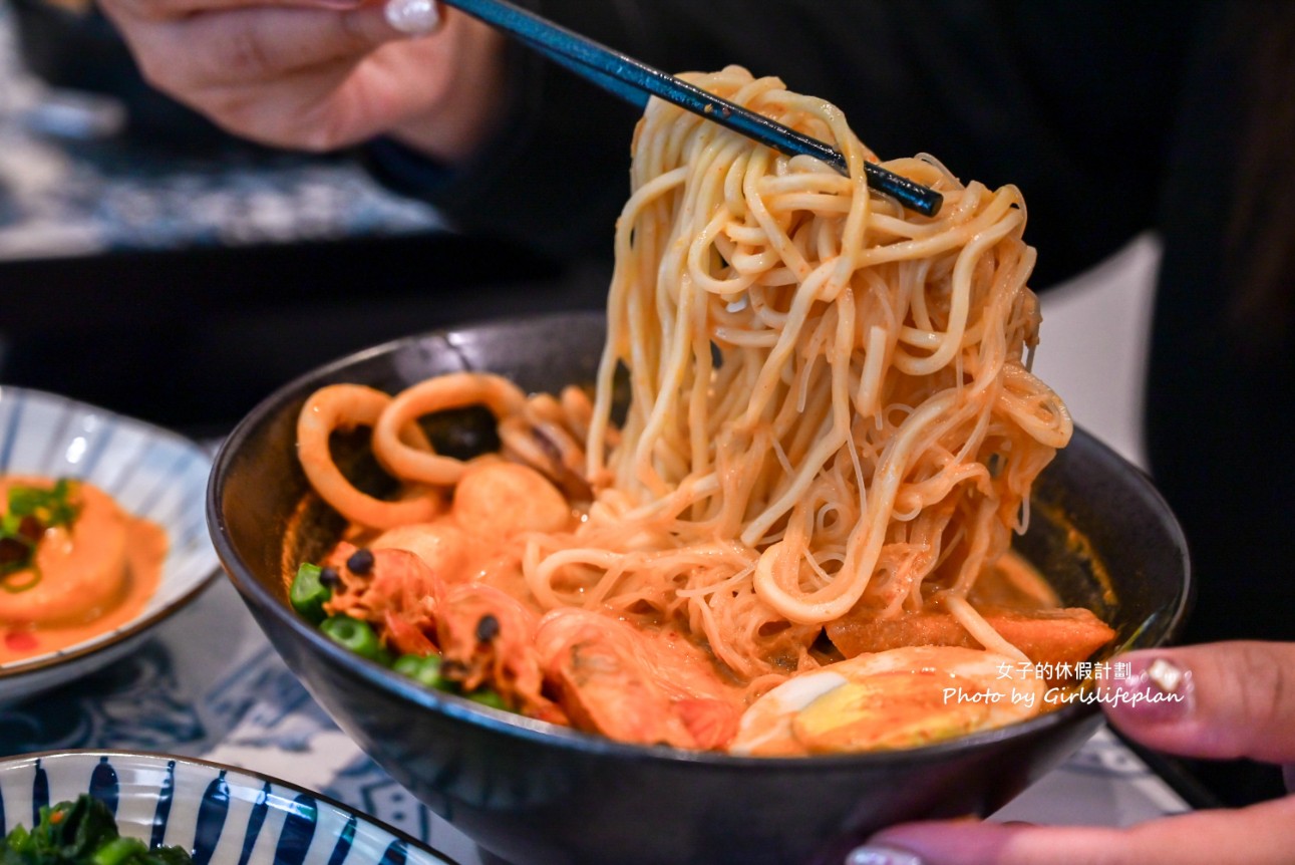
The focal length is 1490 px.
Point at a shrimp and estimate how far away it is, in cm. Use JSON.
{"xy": [624, 686], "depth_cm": 27.5}
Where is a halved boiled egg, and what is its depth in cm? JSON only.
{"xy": [890, 703], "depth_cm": 27.2}
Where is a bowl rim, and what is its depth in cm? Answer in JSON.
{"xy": [588, 739], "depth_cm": 24.6}
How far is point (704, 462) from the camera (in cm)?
35.2
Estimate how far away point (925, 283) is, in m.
0.318
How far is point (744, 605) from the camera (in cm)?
32.3
